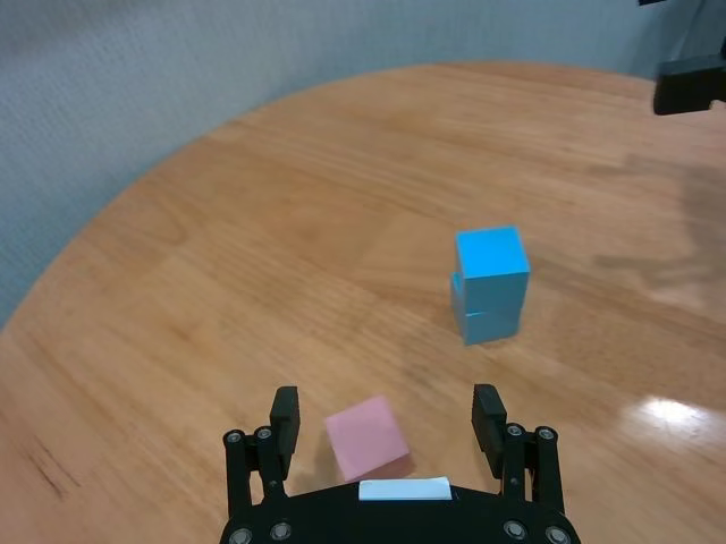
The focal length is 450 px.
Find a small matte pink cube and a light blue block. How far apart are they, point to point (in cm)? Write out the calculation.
Small matte pink cube: pixel (369, 444), depth ≈ 19.5 cm
Light blue block: pixel (492, 265), depth ≈ 20.9 cm
Offset in the image plane ≈ 9.8 cm
Depth offset = 20.9 - 19.5 = 1.4 cm
Straight-line distance = √(offset in the image plane² + depth offset²) = √(9.8² + 1.4²) = 9.9 cm
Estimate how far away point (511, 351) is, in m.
0.24
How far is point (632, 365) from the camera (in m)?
0.23
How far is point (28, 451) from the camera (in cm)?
25.4
